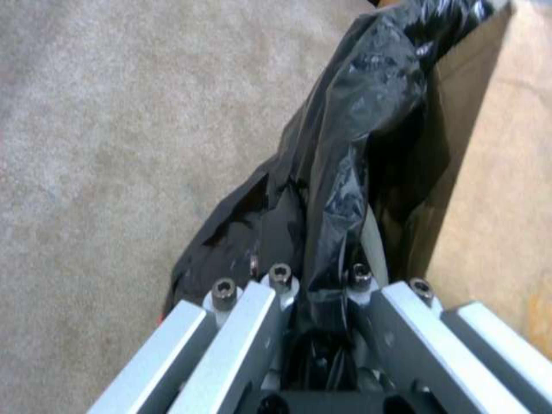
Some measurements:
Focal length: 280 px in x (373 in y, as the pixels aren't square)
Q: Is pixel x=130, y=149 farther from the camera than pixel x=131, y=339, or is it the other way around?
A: Pixel x=130, y=149.
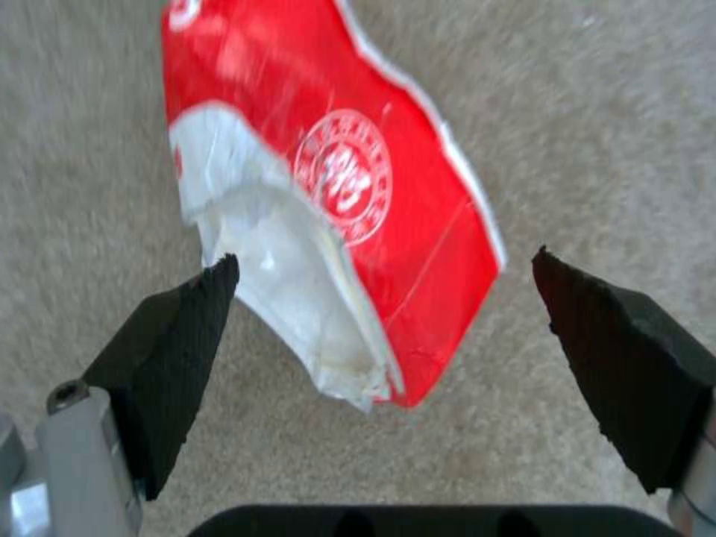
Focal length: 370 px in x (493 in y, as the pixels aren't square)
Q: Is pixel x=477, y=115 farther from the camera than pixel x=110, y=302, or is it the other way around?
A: Pixel x=477, y=115.
